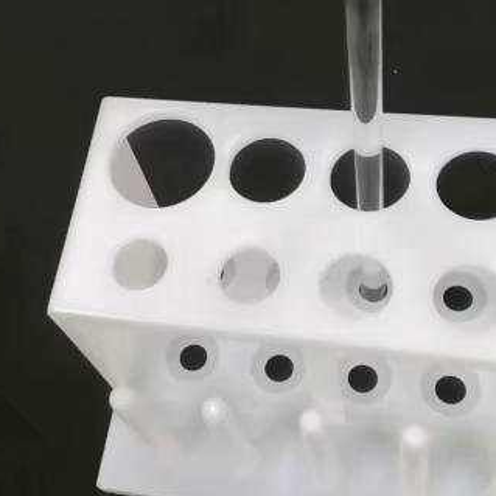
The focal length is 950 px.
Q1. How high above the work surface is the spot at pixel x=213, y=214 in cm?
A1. About 8.9 centimetres

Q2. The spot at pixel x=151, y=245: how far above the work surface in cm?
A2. About 8.6 centimetres

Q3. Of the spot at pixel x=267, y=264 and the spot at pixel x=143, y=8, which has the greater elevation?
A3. The spot at pixel x=267, y=264

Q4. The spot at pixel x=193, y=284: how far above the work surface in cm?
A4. About 8.9 centimetres

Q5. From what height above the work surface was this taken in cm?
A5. About 31.9 centimetres

